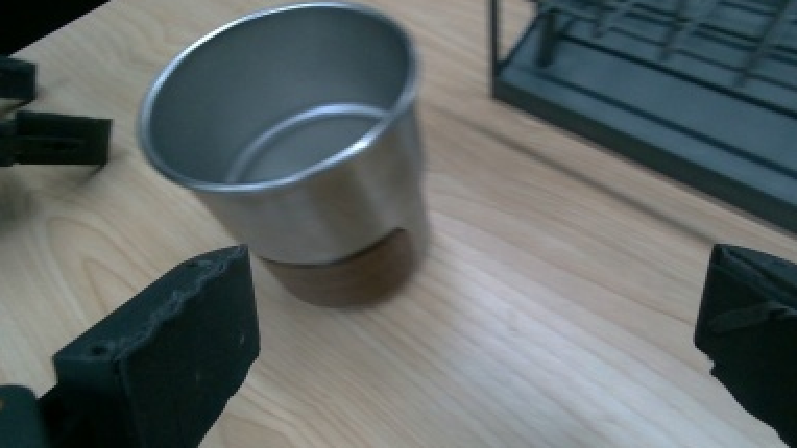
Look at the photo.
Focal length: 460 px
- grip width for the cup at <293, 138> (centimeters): 7
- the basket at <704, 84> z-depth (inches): 8
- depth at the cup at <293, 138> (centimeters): 17
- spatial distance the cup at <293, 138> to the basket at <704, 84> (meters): 0.17
